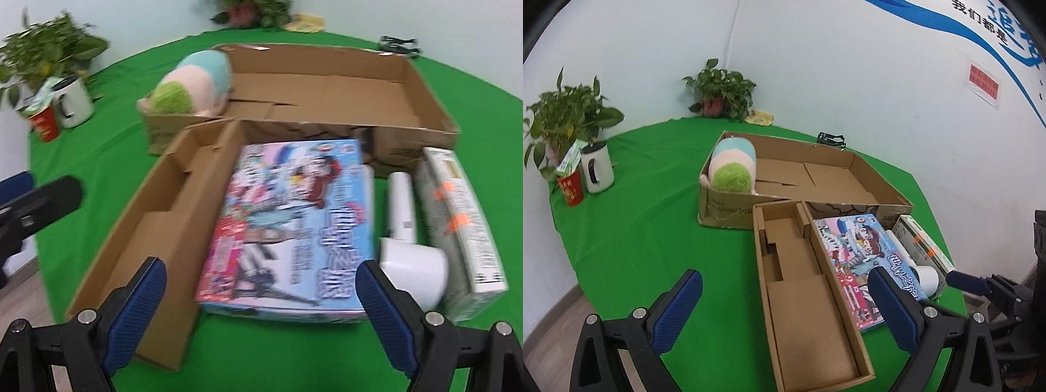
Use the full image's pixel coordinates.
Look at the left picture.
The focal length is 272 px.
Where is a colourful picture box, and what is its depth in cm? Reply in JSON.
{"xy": [293, 224], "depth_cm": 21.1}
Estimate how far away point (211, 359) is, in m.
0.181
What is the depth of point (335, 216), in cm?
20.9
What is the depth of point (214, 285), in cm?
18.6
